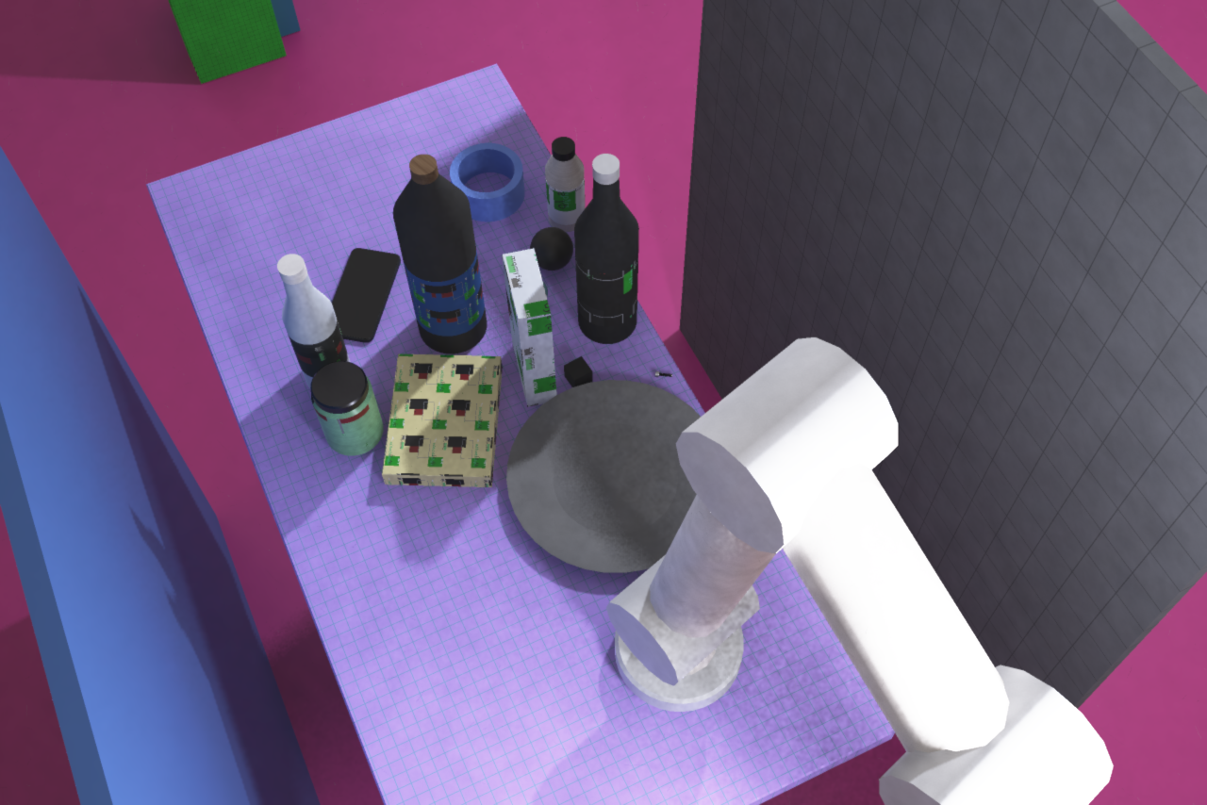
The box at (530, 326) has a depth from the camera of 1.50 m.
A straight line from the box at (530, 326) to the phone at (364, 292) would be 0.33 m long.
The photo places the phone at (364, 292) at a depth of 1.73 m.
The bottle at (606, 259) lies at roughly 1.55 m from the camera.
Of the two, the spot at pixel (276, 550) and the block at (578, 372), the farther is the spot at pixel (276, 550).
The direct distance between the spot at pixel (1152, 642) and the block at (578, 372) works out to 1.42 m.
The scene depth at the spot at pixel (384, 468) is 1.58 m.
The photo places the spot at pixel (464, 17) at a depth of 3.32 m.
